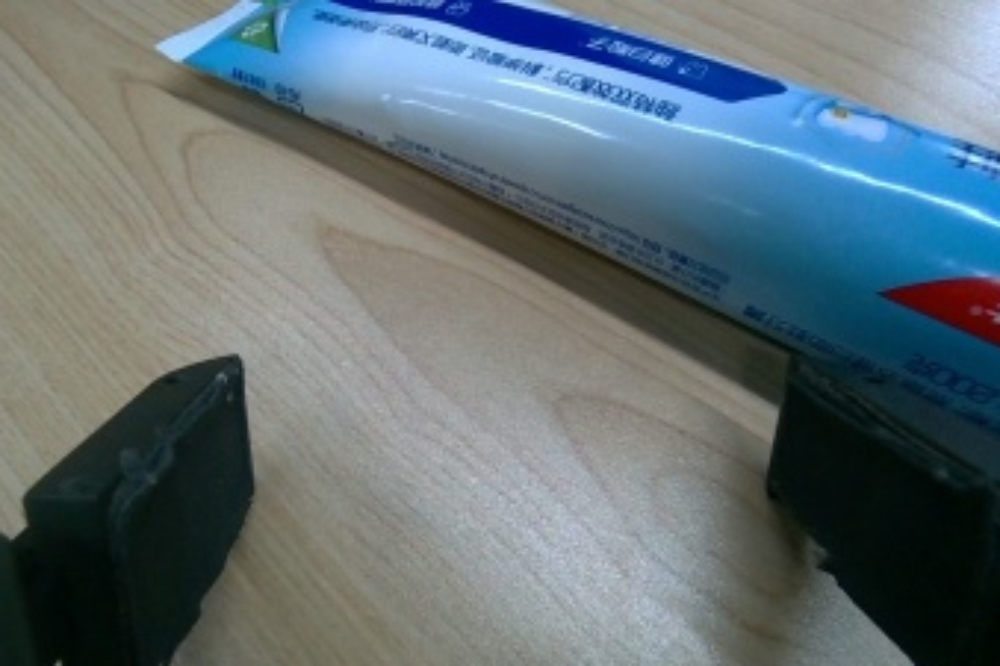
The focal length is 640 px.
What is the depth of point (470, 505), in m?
0.102
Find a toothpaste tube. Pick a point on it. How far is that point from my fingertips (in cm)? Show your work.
Where the fingertips would meet: at (503, 390), depth: about 11.2 cm
Toothpaste tube: at (877, 240), depth: about 8.9 cm
Forward = object depth - fingertip depth = 8.9 - 11.2 = -2.3 cm
Right of the fingertips: about 5.0 cm
Down from the fingertips: about -2.2 cm
Distance = sqrt(forward^2 + right^2 + down^2) = sqrt((-2.3)^2 + 5.0^2 + (-2.2)^2) = 5.9 cm
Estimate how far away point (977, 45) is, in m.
0.155
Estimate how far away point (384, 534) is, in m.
0.100
